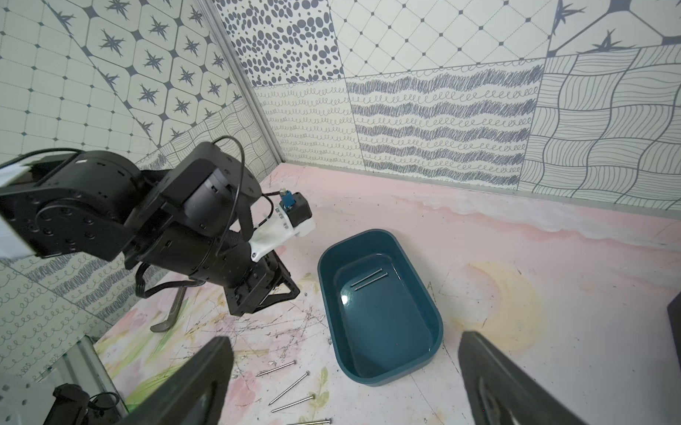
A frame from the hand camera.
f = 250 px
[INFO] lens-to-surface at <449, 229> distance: 54.5 centimeters
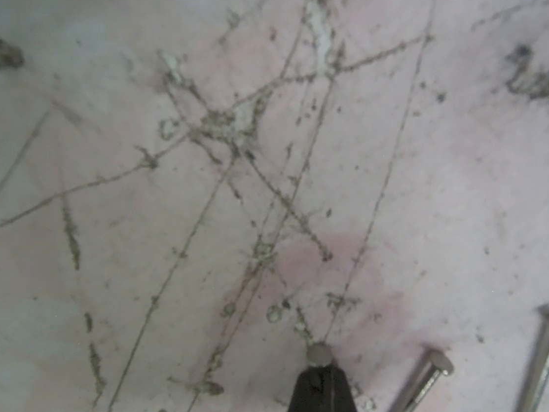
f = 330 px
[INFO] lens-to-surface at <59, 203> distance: 8.7 centimeters
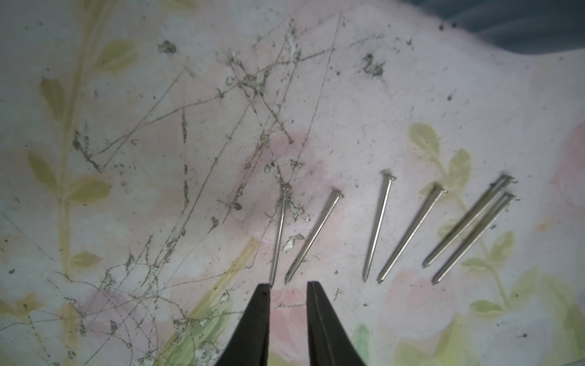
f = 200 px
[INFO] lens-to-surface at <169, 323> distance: 15.8 centimeters
